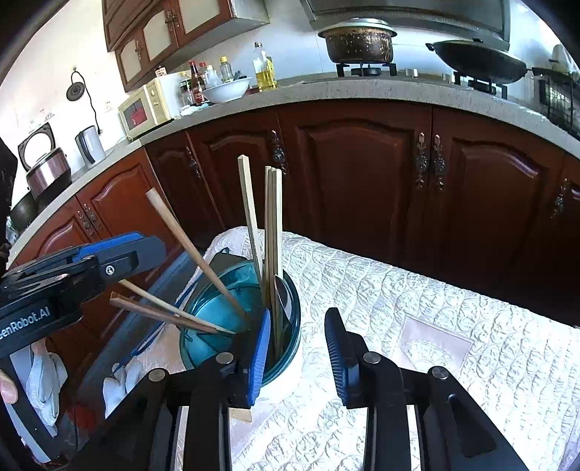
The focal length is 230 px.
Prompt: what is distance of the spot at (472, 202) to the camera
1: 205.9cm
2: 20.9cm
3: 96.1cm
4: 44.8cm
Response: 4

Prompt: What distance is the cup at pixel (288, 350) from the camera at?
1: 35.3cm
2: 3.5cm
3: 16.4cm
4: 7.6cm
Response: 3

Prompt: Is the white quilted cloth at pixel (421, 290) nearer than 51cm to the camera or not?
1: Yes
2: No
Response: 1

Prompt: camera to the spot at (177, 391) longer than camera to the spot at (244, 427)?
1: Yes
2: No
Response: 2

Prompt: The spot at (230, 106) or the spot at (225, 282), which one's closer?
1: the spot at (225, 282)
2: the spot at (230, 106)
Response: 1

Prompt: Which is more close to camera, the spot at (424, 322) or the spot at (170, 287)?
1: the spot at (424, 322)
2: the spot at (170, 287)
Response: 1

